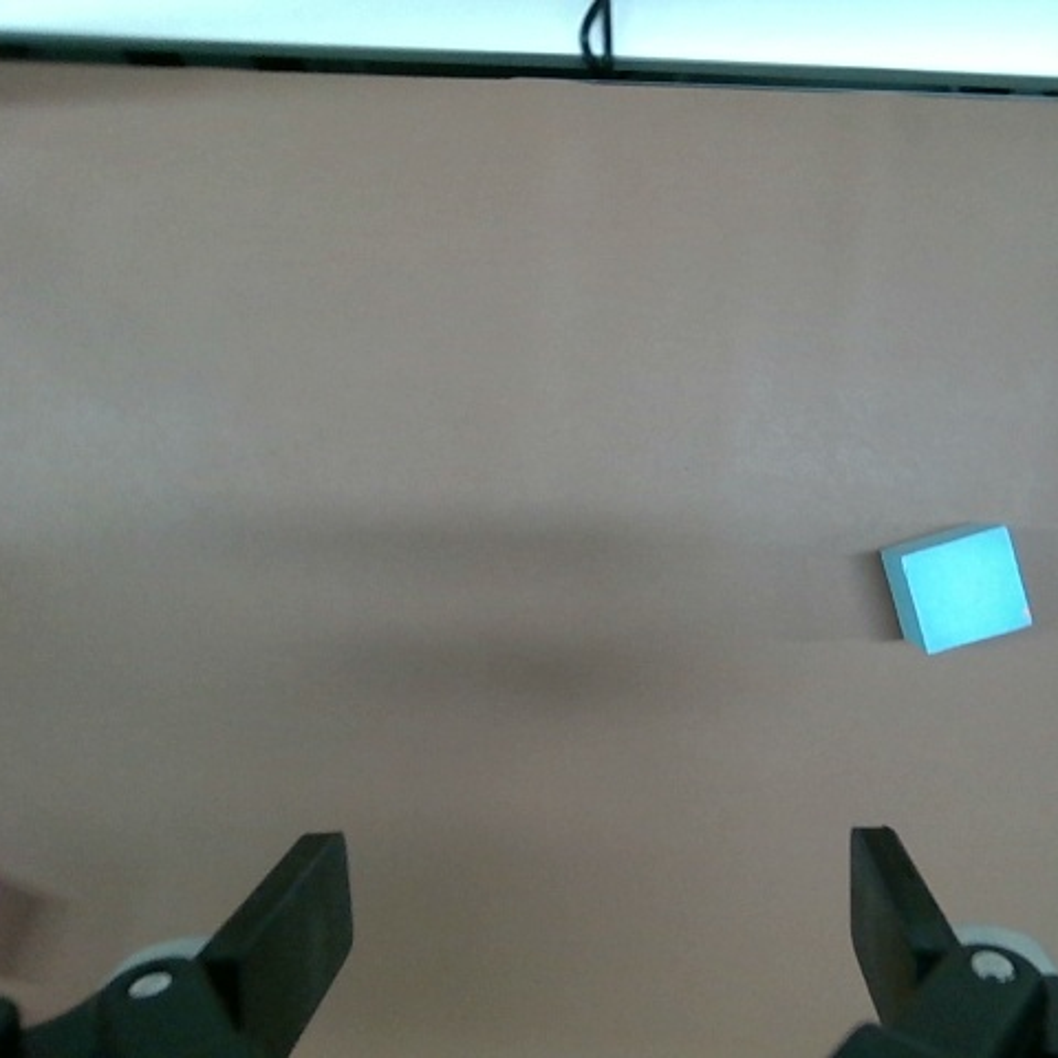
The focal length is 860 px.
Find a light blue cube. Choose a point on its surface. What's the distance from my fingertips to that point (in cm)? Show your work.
Where the fingertips would meet: at (601, 843), depth: about 16.4 cm
Light blue cube: at (957, 589), depth: about 48.0 cm
Ahead = object depth - fingertip depth = 48.0 - 16.4 = 31.6 cm
Right of the fingertips: about 18.0 cm
Down from the fingertips: about -2.7 cm
Distance = sqrt(ahead^2 + right^2 + down^2) = sqrt(31.6^2 + 18.0^2 + (-2.7)^2) = 36.5 cm
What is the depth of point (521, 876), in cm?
55.6
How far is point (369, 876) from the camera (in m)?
0.56
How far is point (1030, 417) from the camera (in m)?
0.53
